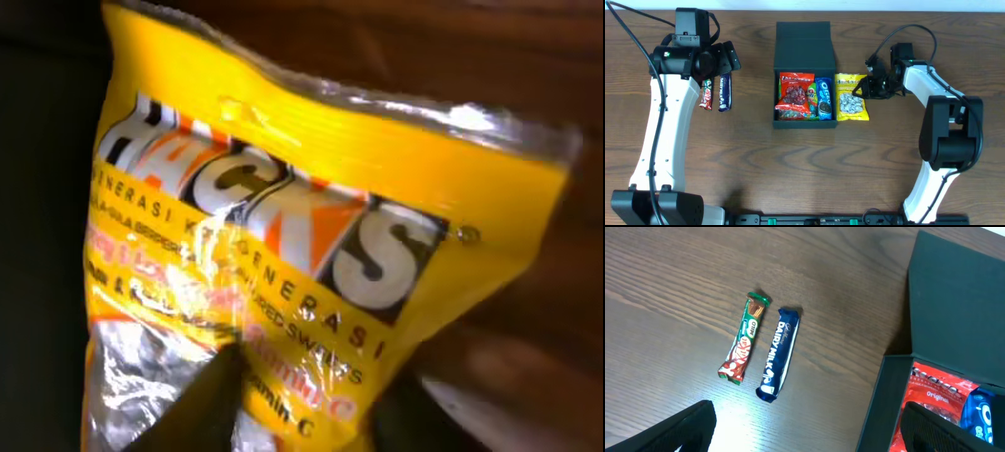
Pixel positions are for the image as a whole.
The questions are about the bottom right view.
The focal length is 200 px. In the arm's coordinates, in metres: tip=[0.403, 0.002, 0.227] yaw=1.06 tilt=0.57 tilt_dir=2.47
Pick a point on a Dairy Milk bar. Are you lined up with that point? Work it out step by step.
Dairy Milk bar: pixel (778, 362)
Spot straight below the gripper: (790, 375)
Gap right in the image ~ -0.020 m
Gap up in the image ~ 0.021 m
Image right, in the arm's axes = (cos(yaw), sin(yaw)) = (cos(1.06), sin(1.06)) = (0.489, 0.872)
Image up, in the arm's axes = (-sin(yaw), cos(yaw)) = (-0.872, 0.489)
Move = gap right * image right + gap up * image up = -0.020 * (0.489, 0.872) + 0.021 * (-0.872, 0.489) = (-0.028, -0.007) m
Target = tip + move = (0.403, 0.002) + (-0.028, -0.007) = (0.375, -0.005) m
Distance to move = sqrt((-0.028)**2 + (-0.007)**2) = 0.029 m
Lined up (within 0.02 m)? 0.029 >= 0.02, so no
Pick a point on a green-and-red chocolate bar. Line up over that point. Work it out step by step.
Green-and-red chocolate bar: pixel (746, 339)
Spot straight below the gripper: (790, 375)
Gap right in the image ~ -0.068 m
Gap up in the image ~ 0.055 m
Image right, in the arm's axes = (cos(yaw), sin(yaw)) = (cos(1.06), sin(1.06)) = (0.489, 0.872)
Image up, in the arm's axes = (-sin(yaw), cos(yaw)) = (-0.872, 0.489)
Move = gap right * image right + gap up * image up = -0.068 * (0.489, 0.872) + 0.055 * (-0.872, 0.489) = (-0.081, -0.032) m
Target = tip + move = (0.403, 0.002) + (-0.081, -0.032) = (0.322, -0.030) m
Distance to move = sqrt((-0.081)**2 + (-0.032)**2) = 0.087 m
Lined up already (within 0.02 m)? 0.087 >= 0.02, so no
